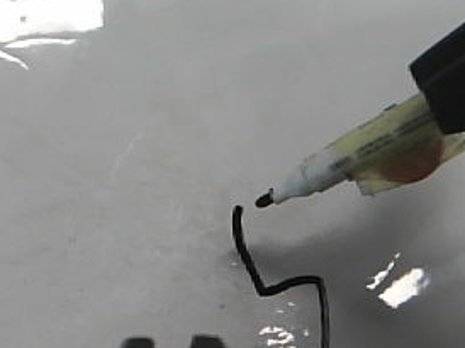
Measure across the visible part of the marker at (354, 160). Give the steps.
Physical size: about 2.5 cm
Opposite edges: (341, 138), (373, 192)
Size in pixels = sqrt((373 - 341)^2 + (192 - 138)^2) = 63 px
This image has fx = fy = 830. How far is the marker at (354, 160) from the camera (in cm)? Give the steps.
Depth = focal length * physical size / size in pixels = 830 * 2.5 / 63 = 32.9 cm
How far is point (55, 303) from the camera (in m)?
0.308
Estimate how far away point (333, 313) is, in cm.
36.7
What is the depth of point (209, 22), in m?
0.384
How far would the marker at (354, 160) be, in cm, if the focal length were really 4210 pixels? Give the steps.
Depth = focal length * physical size / size in pixels = 4210 * 2.5 / 63 = 167.1 cm
